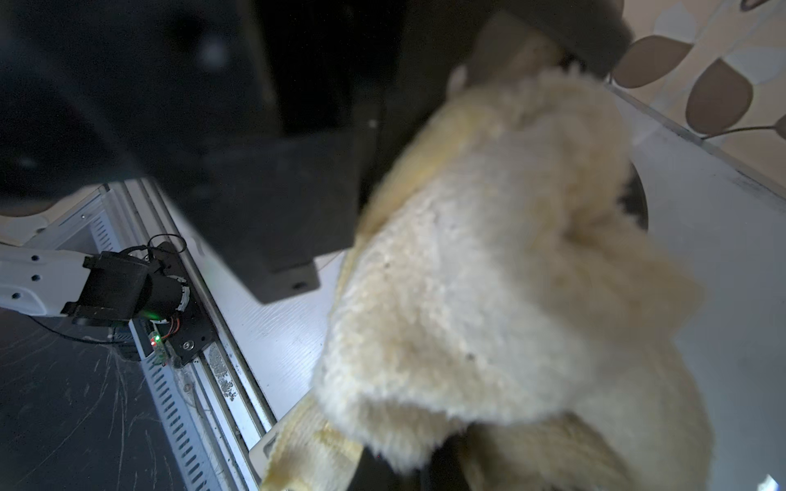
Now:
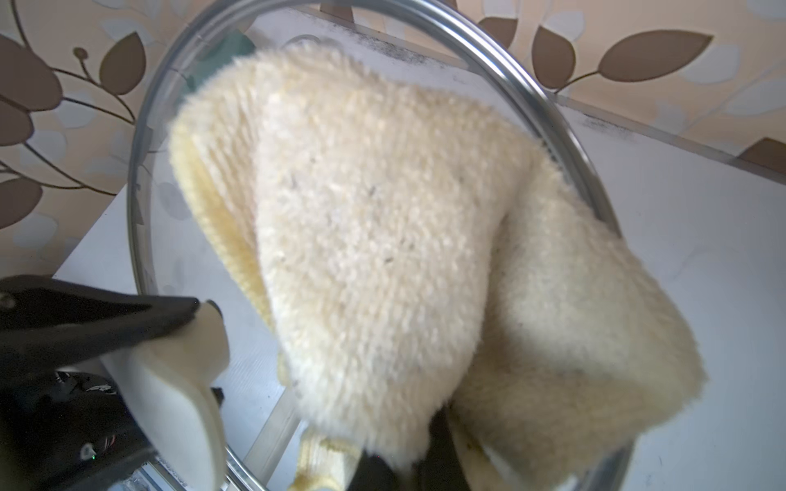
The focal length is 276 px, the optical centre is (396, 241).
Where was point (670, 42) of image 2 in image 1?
out of view
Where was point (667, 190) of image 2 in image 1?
out of view
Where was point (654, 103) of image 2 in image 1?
out of view
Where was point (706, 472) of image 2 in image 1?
out of view
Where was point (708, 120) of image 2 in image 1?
out of view
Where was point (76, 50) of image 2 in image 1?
out of view
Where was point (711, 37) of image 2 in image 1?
out of view
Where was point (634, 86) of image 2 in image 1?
out of view
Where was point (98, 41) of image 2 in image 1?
out of view
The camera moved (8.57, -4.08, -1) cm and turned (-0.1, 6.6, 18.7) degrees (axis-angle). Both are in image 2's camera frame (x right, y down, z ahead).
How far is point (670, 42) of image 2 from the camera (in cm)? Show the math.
Same point in image 1: out of view, so can't triangulate
Depth ~ 35.3 cm
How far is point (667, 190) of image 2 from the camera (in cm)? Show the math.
Same point in image 1: out of view, so can't triangulate
Depth ~ 40.1 cm
